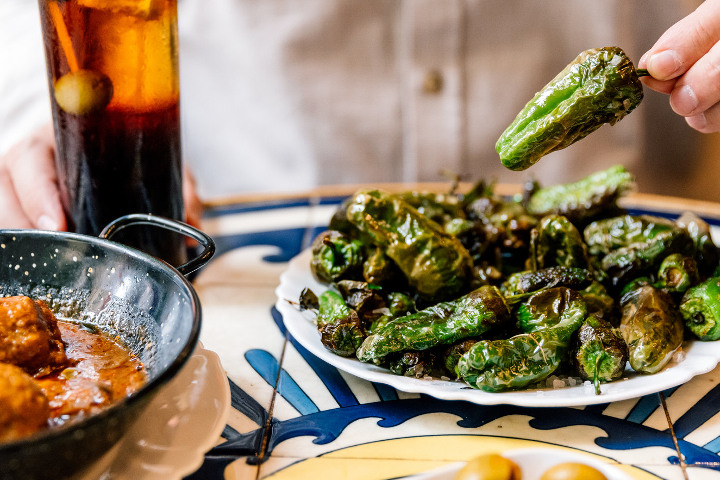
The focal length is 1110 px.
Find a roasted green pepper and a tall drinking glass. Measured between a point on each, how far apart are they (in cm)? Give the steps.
Roasted green pepper: pixel (573, 106), depth: about 47.1 cm
Tall drinking glass: pixel (112, 63), depth: about 51.7 cm
Difference across the image: about 20.9 cm
Depth difference = 51.7 - 47.1 = 4.6 cm
Distance = sqrt(difference across the image^2 + depth difference^2) = sqrt(20.9^2 + 4.6^2) = 21.4 cm
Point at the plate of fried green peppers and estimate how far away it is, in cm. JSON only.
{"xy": [518, 294], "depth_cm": 49.3}
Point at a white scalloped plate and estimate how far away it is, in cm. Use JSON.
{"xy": [515, 398], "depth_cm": 43.3}
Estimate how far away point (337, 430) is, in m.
0.437
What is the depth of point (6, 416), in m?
0.361
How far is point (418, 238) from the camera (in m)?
0.514
